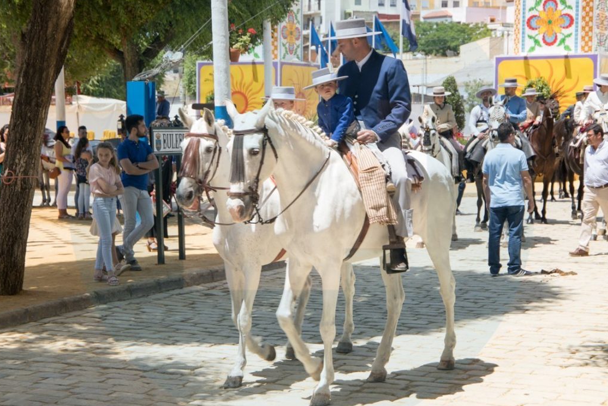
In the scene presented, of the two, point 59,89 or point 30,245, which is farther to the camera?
point 59,89

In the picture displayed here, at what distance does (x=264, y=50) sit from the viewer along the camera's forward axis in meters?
28.5

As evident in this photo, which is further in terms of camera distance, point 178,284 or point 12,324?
point 178,284

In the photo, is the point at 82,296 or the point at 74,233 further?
the point at 74,233

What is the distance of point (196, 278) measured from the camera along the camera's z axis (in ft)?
39.9

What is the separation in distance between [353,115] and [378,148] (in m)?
0.36

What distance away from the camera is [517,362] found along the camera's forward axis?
769 centimetres

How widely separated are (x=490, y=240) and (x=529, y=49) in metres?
19.3

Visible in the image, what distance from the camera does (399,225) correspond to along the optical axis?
7.00 meters

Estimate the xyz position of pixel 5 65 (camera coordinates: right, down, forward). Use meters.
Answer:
(-13.75, -6.32, 39.76)

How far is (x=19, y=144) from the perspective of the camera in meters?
10.5

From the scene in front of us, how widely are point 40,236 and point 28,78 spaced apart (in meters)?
7.16

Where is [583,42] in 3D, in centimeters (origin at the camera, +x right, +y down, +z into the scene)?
(951, -545, 2941)

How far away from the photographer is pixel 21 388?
702cm

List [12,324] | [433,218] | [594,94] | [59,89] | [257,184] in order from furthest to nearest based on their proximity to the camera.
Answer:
[59,89] → [594,94] → [12,324] → [433,218] → [257,184]

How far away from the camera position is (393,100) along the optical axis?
24.3ft

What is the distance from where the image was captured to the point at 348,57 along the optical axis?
301 inches

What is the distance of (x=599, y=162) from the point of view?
14.2 m

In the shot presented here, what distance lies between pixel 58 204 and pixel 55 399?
14.2 meters

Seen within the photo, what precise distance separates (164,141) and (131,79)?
8911 mm

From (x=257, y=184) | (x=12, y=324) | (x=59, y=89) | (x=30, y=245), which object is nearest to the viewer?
(x=257, y=184)

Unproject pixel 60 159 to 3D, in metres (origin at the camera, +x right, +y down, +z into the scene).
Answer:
(-6.07, -1.07, 21.52)

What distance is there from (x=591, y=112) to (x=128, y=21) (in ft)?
34.1
